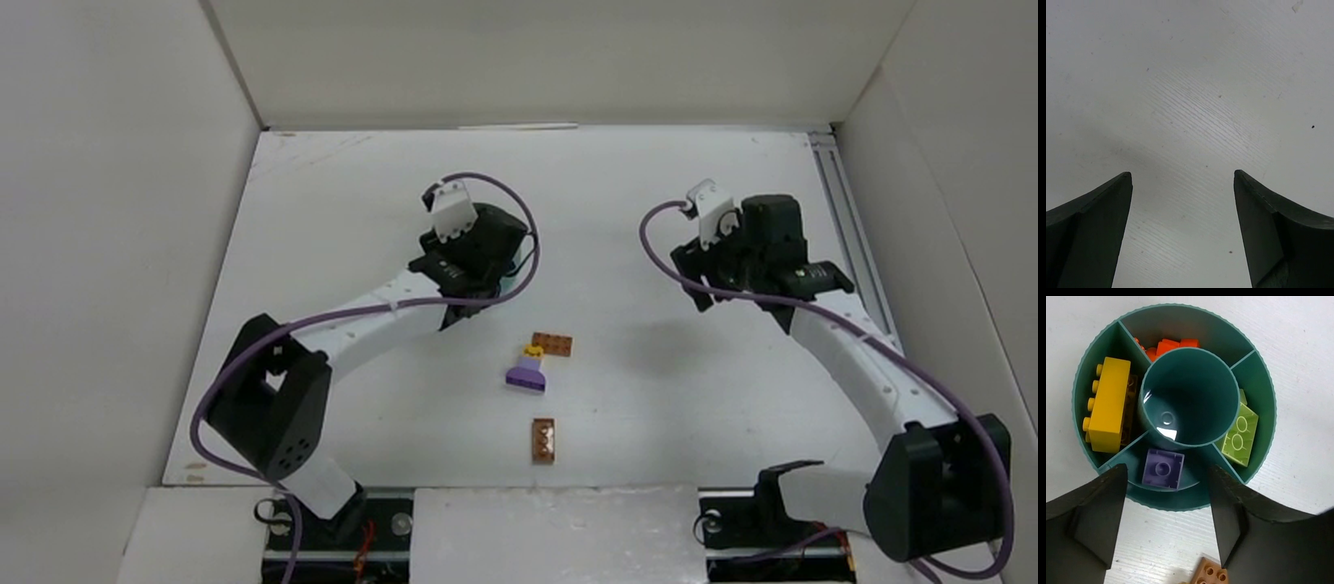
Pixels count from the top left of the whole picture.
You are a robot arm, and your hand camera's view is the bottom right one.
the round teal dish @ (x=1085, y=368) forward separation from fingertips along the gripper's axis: 0.060 m.
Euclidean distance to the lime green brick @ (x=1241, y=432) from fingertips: 0.076 m.
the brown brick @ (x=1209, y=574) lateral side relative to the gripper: Right.
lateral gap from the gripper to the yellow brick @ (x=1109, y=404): 0.038 m to the left.
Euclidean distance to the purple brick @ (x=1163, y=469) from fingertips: 0.030 m.
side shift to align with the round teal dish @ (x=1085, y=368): 0.055 m to the left.
